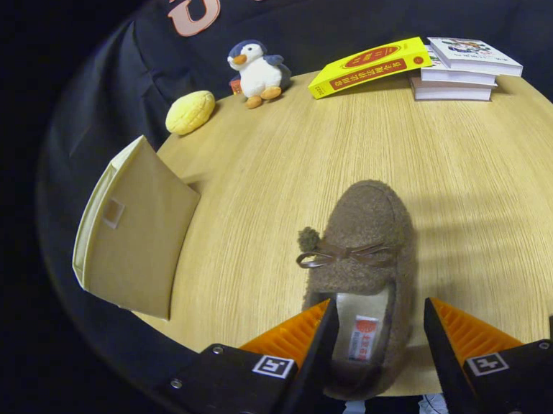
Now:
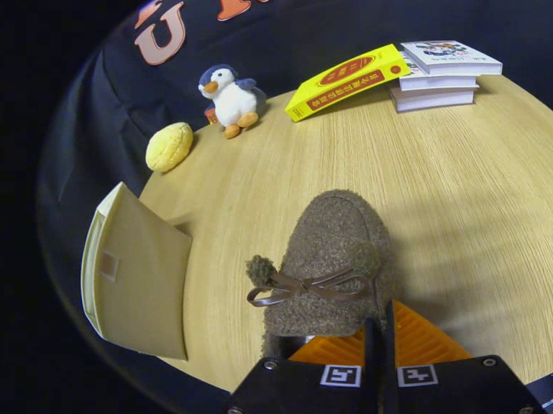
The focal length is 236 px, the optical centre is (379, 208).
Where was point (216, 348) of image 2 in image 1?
[201, 306]
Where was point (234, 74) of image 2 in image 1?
[263, 49]
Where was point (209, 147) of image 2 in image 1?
[229, 115]
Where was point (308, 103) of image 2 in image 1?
[331, 82]
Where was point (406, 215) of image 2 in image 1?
[410, 192]
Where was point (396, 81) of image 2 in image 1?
[417, 71]
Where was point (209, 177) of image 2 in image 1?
[225, 143]
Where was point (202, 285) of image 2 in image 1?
[201, 242]
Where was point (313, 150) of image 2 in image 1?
[329, 125]
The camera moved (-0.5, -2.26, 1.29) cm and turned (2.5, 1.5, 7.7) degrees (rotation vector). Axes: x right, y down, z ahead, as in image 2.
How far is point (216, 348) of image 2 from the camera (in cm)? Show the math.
Match in image 1: (201, 306)
Lens distortion: too large to triangulate
Depth ≈ 19.6 cm
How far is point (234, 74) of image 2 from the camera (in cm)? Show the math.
Match in image 1: (263, 49)
Lens distortion: too large to triangulate
Depth ≈ 40.5 cm
